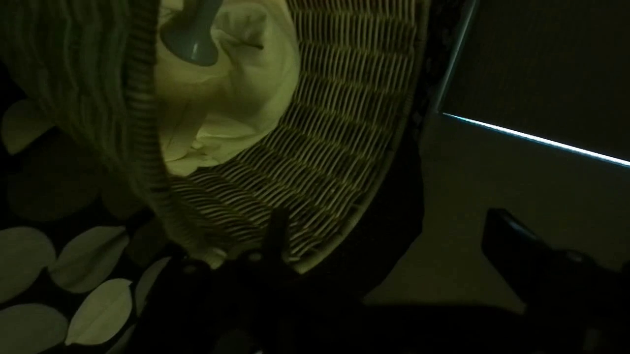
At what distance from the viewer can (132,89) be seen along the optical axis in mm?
129

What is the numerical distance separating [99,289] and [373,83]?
0.388m

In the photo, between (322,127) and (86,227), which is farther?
(86,227)

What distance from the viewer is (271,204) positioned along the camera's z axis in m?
0.300

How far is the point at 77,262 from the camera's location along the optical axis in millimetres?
396

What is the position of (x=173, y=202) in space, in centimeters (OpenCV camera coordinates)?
(-6.2, 1.0, 15.4)

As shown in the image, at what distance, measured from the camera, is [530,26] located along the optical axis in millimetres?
764

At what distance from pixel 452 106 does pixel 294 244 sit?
29.32 inches

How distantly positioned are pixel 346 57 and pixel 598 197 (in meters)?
0.656

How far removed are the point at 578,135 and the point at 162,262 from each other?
802 millimetres

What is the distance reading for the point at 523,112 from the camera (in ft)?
2.587

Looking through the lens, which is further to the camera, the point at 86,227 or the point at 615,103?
the point at 615,103

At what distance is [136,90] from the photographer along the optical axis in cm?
13.0

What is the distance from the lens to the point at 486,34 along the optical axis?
2.689ft

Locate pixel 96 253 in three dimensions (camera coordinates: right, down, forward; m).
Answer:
(-0.250, 0.086, 0.410)

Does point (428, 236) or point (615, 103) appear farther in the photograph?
point (428, 236)

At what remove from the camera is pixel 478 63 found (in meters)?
0.836

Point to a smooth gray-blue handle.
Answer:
[191, 41]
